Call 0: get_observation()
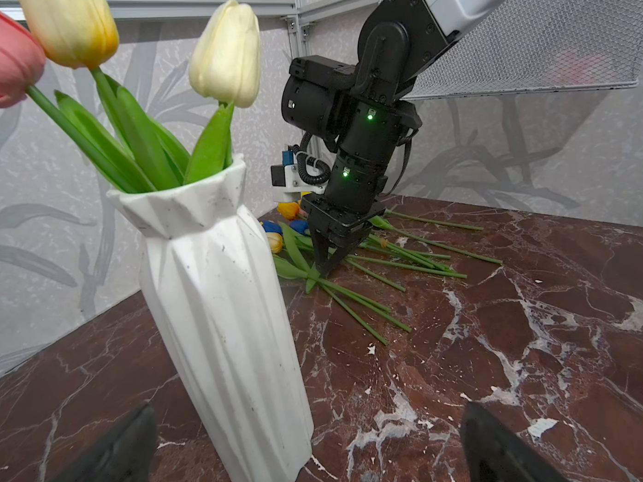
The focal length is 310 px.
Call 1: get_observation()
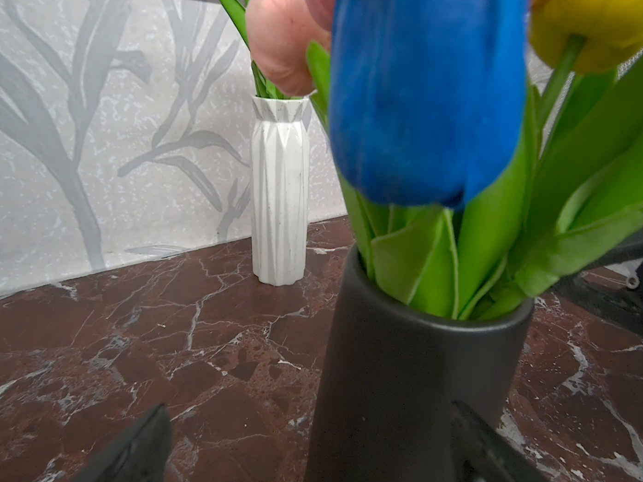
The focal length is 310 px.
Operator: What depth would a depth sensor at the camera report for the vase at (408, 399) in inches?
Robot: 4.3
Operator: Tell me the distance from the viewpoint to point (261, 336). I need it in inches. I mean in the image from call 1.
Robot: 14.8
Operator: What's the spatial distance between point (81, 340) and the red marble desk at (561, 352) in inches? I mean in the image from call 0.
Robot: 23.7
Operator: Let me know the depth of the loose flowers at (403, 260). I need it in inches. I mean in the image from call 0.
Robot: 19.6
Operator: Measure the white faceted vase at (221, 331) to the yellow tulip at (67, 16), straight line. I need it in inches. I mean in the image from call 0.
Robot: 5.9
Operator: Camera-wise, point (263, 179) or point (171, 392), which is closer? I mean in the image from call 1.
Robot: point (171, 392)
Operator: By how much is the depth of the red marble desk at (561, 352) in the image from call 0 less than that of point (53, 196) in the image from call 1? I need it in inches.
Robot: 3.9
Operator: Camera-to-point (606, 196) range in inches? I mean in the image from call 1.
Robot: 3.4
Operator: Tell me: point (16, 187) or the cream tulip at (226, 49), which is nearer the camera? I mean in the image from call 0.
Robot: cream tulip at (226, 49)
